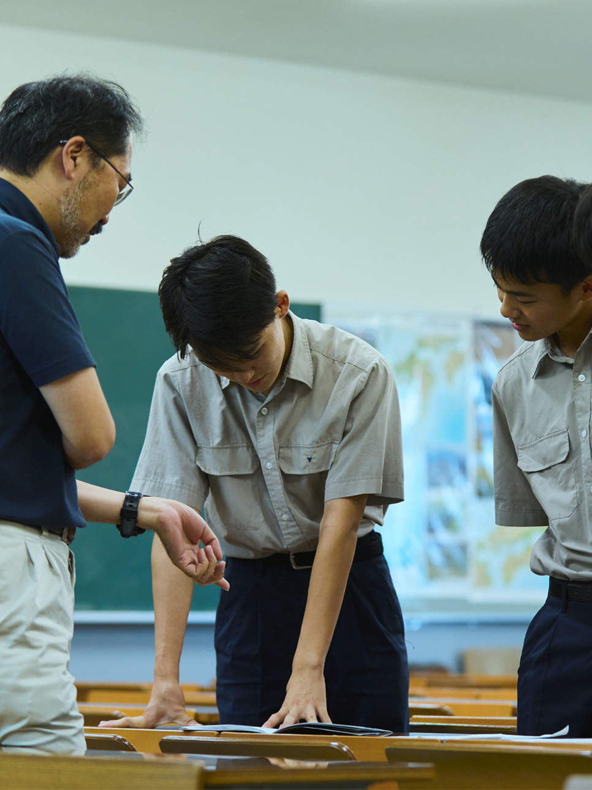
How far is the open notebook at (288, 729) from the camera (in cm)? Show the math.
Opposite edges: (181, 726), (392, 732)
Real span: about 35.0 cm
Span in the image = sqrt((392 - 181)^2 + (732 - 726)^2) = 211 px
Focal length: about 2240 px
Depth = focal length * real span / span in the image = 2240 * 35.0 / 211 = 371.6 cm
